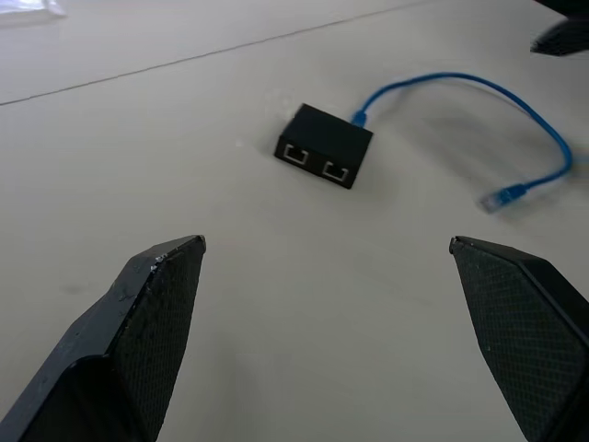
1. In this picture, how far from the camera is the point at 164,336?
72 millimetres
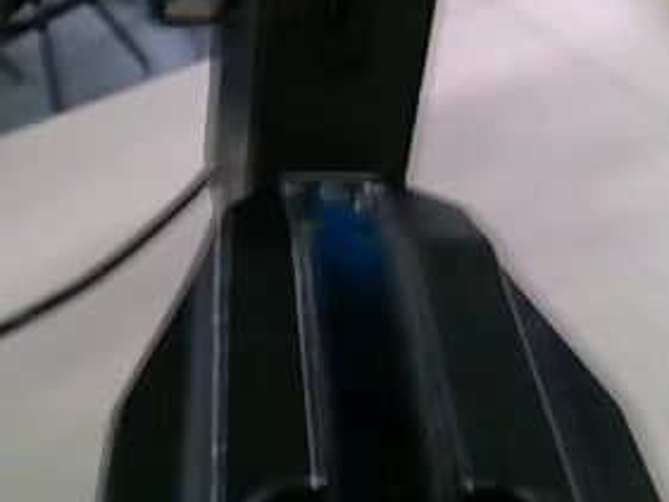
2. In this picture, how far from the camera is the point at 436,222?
79 millimetres
